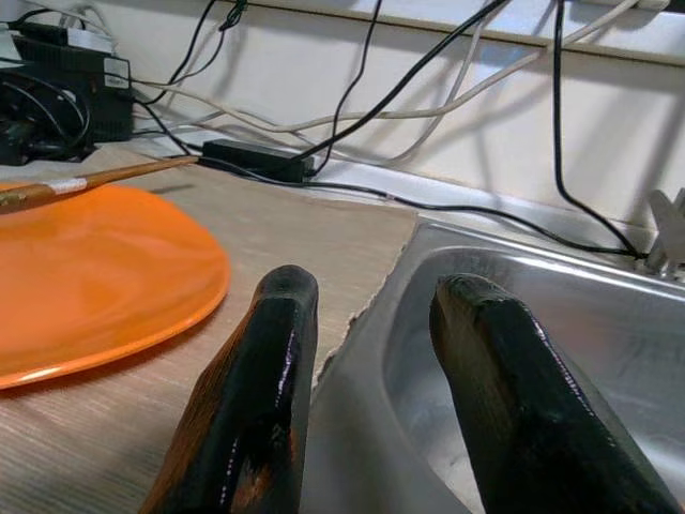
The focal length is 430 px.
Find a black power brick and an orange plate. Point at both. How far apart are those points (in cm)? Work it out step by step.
Black power brick: at (272, 163), depth ≈ 52.7 cm
Orange plate: at (110, 272), depth ≈ 21.6 cm
Gap in the image plane ≈ 12.4 cm
Depth gap = 52.7 - 21.6 = 31.1 cm
Distance = sqrt(gap in the image plane^2 + depth gap^2) = sqrt(12.4^2 + 31.1^2) = 33.5 cm
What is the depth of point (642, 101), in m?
0.45
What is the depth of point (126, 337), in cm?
15.5
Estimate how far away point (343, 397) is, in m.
0.17
